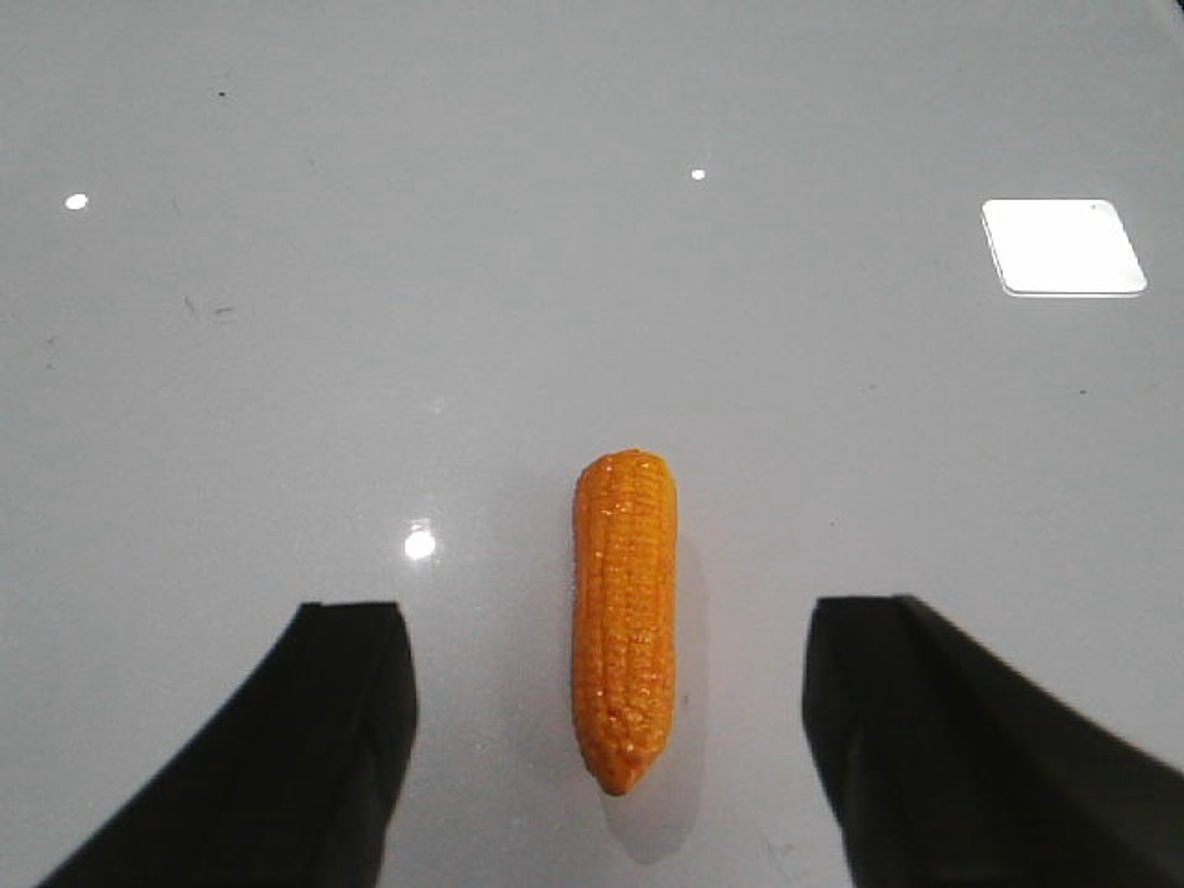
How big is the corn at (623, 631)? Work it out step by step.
Actual span ≈ 13.1 cm
Endpoints: (622, 792), (626, 452)
Span in the image = √((626 - 622)² + (792 - 452)²) = 340 px
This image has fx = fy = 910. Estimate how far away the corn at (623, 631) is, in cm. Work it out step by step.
Depth = focal length · actual span / span in the image = 910 · 13.1 / 340 = 35.1 cm
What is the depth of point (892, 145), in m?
0.57
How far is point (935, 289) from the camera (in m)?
0.49
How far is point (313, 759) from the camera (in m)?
0.09
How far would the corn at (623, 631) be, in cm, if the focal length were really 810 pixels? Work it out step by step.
Depth = focal length · actual span / span in the image = 810 · 13.1 / 340 = 31.2 cm
